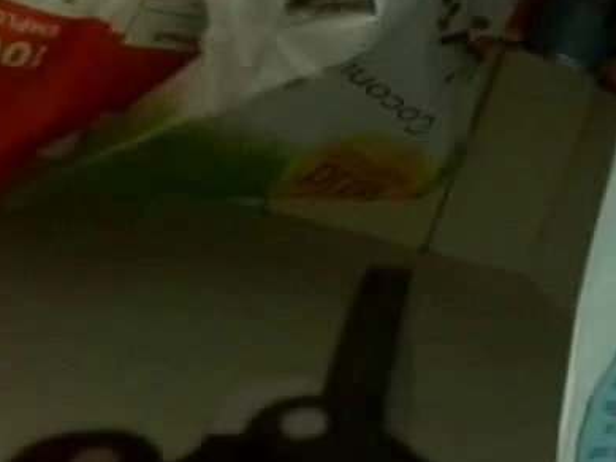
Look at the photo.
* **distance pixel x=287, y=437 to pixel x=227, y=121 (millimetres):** 261
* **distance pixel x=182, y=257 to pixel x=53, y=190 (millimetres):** 41
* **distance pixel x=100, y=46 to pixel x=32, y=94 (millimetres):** 21
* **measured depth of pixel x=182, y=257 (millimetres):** 357
